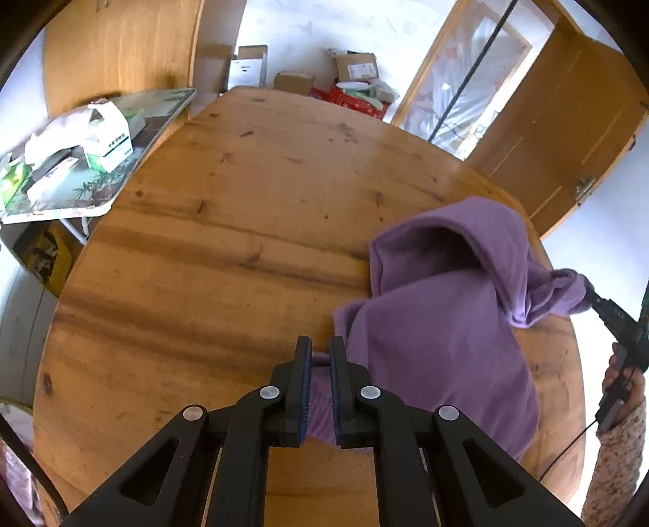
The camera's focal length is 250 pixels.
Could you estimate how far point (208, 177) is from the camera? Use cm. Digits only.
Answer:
21.3
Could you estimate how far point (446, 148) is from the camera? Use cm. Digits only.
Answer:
161.0
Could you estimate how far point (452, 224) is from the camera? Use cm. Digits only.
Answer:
17.0
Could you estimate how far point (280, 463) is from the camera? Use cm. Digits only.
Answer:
11.8
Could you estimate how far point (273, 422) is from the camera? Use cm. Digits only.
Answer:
6.7
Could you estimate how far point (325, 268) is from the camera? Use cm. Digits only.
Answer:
19.8
